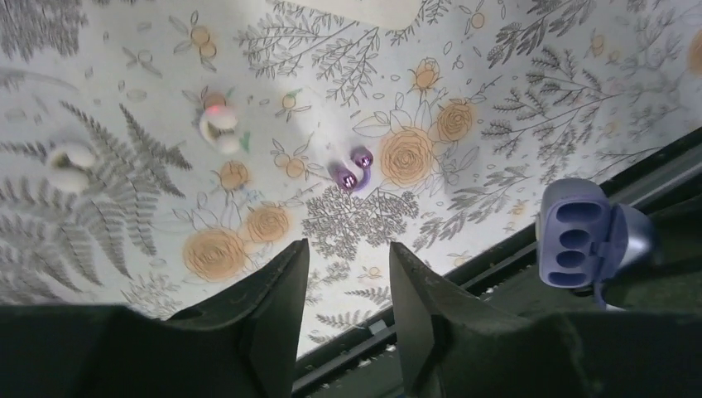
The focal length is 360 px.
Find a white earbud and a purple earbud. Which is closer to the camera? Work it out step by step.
White earbud: at (218, 119), depth ≈ 19.9 cm
Purple earbud: at (344, 177), depth ≈ 24.3 cm
Depths: 19.9 < 24.3
Answer: white earbud
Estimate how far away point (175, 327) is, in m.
0.043
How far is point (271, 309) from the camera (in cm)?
8.0
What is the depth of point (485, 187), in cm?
27.4
